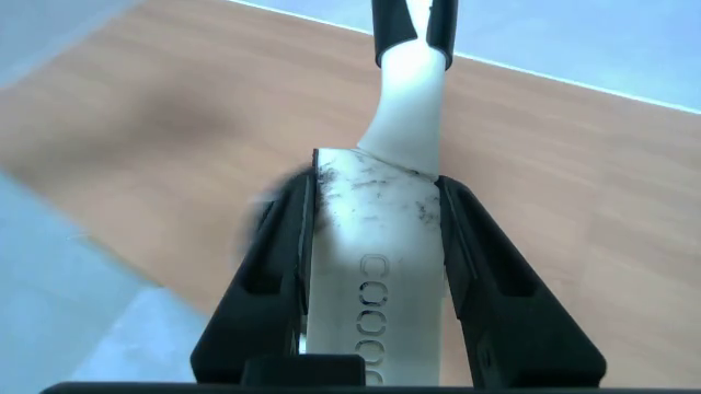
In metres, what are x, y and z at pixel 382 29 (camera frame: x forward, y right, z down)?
(0.148, 0.014, -0.069)

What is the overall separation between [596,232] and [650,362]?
157mm

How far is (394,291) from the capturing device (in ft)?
0.405

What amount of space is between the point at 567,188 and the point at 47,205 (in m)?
0.811

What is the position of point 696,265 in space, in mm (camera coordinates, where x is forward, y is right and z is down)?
(425, 416, 83)

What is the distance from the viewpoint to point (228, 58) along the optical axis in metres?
0.796

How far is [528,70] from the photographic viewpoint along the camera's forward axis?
60.4 centimetres

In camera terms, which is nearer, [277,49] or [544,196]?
[544,196]

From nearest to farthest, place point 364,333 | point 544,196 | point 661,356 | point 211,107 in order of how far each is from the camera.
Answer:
point 364,333 → point 661,356 → point 544,196 → point 211,107

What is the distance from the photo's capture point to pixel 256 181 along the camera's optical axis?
56.5 centimetres

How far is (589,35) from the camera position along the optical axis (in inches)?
20.53

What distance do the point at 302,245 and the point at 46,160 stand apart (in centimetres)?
77.2

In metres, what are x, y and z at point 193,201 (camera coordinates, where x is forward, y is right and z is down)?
(0.553, -0.240, 0.009)

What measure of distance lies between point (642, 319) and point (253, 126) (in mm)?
618

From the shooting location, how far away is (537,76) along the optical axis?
618 mm

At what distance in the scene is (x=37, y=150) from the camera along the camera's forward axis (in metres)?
0.671

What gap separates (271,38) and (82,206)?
1.692 ft

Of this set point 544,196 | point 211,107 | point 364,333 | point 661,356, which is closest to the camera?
point 364,333

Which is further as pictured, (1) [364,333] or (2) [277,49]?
(2) [277,49]

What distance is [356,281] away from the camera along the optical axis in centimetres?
12.4

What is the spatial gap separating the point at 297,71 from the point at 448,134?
0.347 m

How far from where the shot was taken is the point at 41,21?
79.3cm
